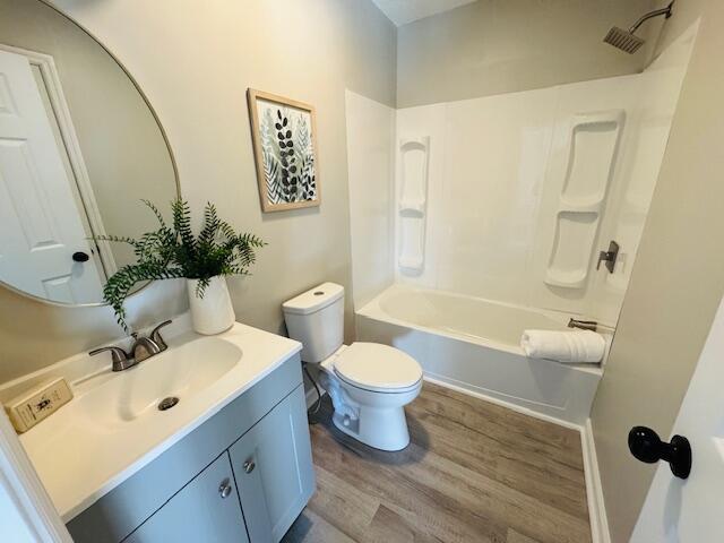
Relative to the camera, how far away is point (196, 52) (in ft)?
3.44

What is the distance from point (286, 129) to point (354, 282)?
3.55 feet

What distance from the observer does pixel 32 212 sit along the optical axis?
30.4 inches

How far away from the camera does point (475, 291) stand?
2.38 meters

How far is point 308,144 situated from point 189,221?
0.75 m

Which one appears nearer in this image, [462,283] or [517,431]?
[517,431]

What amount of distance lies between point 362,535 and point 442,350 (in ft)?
3.54

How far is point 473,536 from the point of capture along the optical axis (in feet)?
3.82

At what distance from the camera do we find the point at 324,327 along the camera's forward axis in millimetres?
1575

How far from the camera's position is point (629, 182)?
155cm

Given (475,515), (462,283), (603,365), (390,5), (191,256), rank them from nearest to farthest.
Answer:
(191,256), (475,515), (603,365), (390,5), (462,283)

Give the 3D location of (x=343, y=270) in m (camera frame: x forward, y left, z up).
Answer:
(1.97, 0.13, 0.00)

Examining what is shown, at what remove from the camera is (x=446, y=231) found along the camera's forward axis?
2.38 metres

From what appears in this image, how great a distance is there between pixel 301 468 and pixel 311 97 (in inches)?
68.0

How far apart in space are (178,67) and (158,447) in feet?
3.81

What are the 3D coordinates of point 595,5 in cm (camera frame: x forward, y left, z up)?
(161, -129, 147)

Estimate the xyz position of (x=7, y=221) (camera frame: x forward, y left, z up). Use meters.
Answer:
(0.73, 0.89, 0.13)

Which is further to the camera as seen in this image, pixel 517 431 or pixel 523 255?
pixel 523 255

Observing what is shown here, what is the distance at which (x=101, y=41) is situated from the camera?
85cm

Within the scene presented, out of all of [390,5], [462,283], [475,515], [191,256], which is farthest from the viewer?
[462,283]

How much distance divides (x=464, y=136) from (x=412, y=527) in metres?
2.30

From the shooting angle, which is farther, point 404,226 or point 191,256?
point 404,226

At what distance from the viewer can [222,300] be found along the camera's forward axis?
3.56 feet
